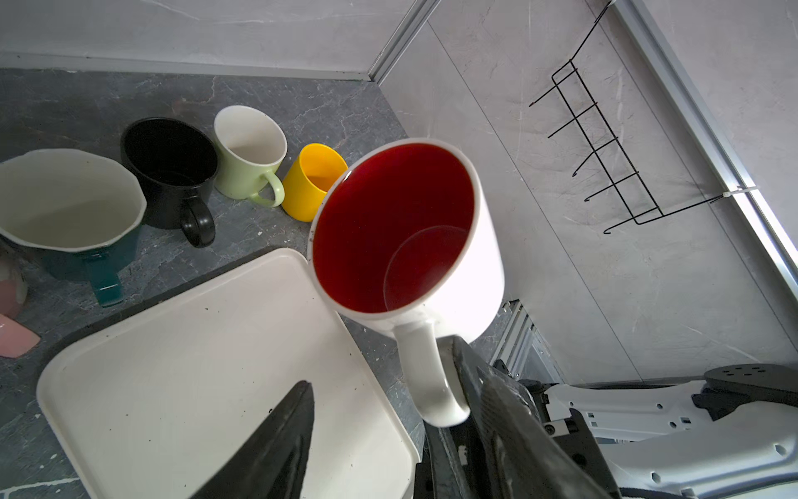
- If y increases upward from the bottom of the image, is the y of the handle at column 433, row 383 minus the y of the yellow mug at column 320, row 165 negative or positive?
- negative
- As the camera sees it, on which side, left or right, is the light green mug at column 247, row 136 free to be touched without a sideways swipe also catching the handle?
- left
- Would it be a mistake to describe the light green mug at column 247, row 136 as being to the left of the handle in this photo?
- no
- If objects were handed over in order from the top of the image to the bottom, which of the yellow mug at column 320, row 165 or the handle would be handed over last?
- the handle
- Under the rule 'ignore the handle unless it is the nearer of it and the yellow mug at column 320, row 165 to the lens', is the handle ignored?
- no
